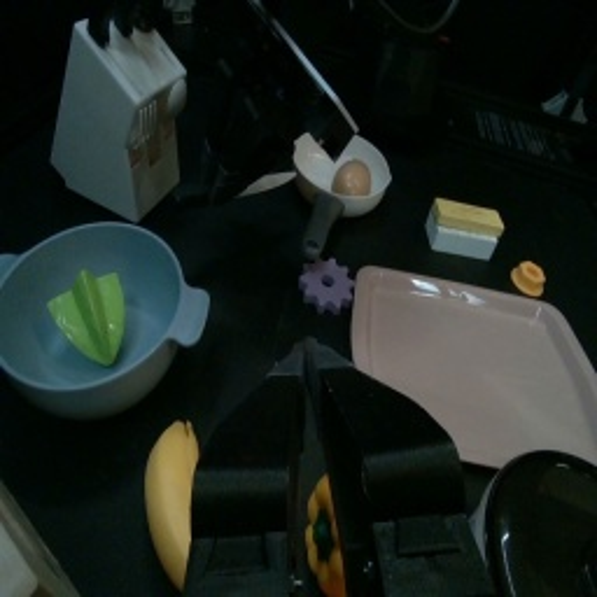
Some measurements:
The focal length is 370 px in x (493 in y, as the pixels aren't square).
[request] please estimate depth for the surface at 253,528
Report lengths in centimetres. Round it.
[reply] 7 cm
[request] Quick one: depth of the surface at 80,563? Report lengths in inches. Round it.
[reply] 8 in
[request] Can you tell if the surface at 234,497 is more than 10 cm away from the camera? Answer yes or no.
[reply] no
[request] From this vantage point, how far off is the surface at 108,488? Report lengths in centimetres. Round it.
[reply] 22 cm
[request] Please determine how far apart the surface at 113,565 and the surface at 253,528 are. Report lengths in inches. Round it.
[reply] 7 in
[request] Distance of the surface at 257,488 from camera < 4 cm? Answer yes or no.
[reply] no
